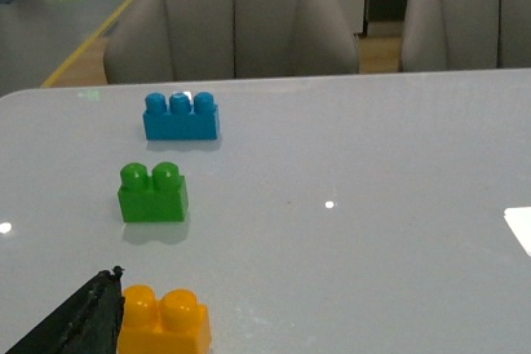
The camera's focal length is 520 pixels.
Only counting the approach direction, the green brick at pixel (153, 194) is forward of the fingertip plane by 35.6cm.
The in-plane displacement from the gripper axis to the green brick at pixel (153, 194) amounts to 12.8cm left and 22.8cm down.
